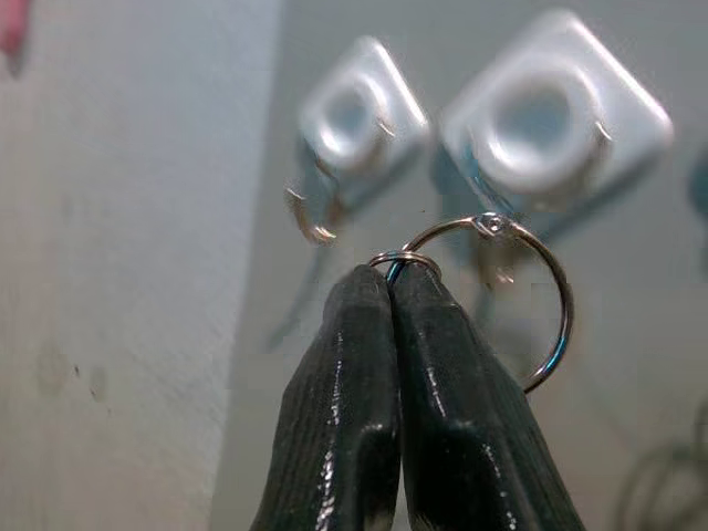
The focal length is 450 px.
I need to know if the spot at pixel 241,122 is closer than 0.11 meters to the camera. No
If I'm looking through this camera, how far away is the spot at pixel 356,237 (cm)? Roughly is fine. 16 centimeters
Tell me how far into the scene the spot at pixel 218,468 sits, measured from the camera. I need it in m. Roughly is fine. 0.22 meters
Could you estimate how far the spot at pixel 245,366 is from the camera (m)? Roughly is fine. 0.21 meters
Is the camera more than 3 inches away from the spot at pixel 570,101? Yes
